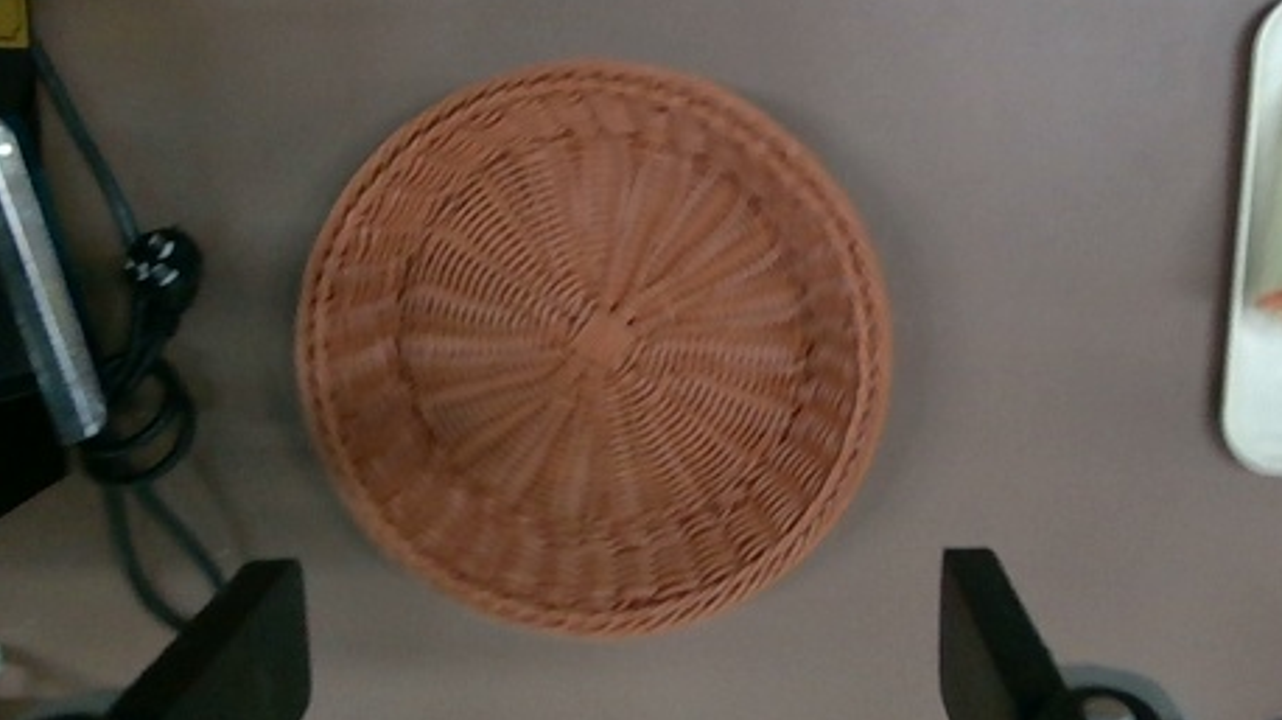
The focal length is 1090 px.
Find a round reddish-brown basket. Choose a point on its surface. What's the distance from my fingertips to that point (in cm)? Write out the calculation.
Where the fingertips would meet: pixel (686, 550), depth ≈ 16.3 cm
Round reddish-brown basket: pixel (594, 312), depth ≈ 57.6 cm
Ahead = object depth - fingertip depth = 57.6 - 16.3 = 41.3 cm
Right of the fingertips ≈ -7.9 cm
Down from the fingertips ≈ 0.6 cm
Total distance = √(ahead² + right² + down²) = √(41.3² + (-7.9)² + 0.6²) = 42.1 cm
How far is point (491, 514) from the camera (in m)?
0.58
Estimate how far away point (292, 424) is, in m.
0.59
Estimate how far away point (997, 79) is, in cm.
57.8
